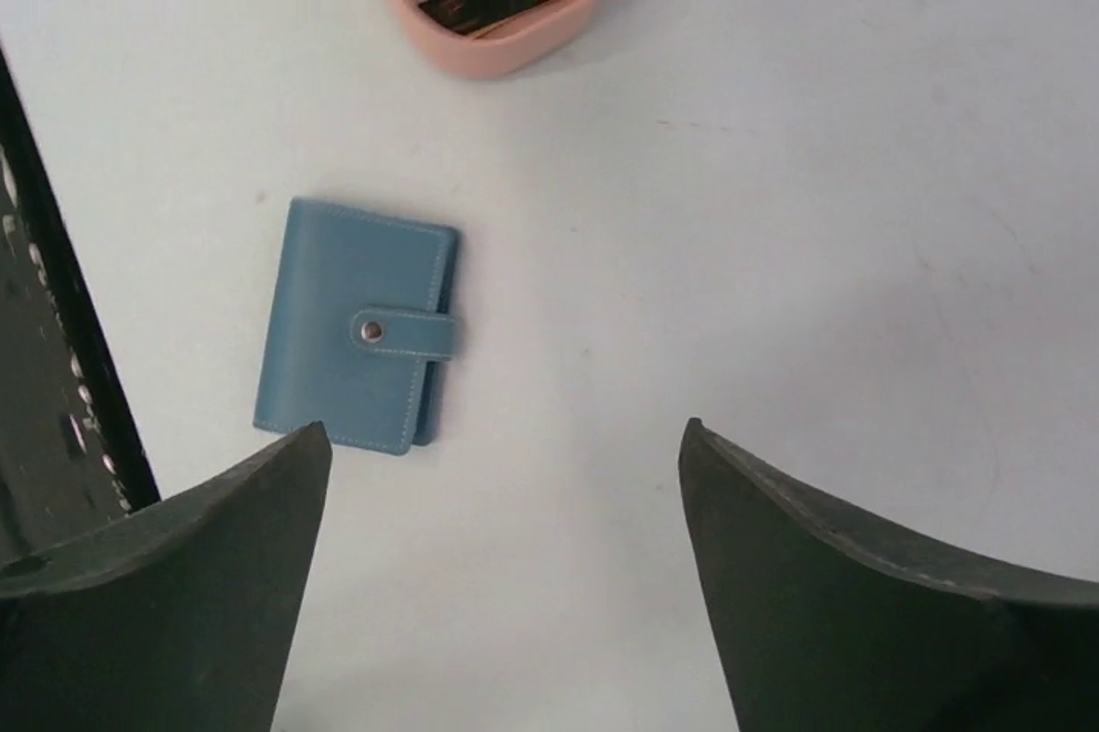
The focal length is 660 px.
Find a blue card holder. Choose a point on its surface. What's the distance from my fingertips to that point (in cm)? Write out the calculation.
Where the fingertips would meet: at (501, 441), depth ≈ 14.9 cm
Blue card holder: at (362, 321), depth ≈ 28.8 cm
Ahead = object depth - fingertip depth = 28.8 - 14.9 = 13.9 cm
Right of the fingertips ≈ -6.2 cm
Down from the fingertips ≈ -3.7 cm
Total distance = √(ahead² + right² + down²) = √(13.9² + (-6.2)² + (-3.7)²) = 15.7 cm
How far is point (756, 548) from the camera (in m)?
0.105
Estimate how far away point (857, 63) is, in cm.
33.4
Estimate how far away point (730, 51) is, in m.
0.327
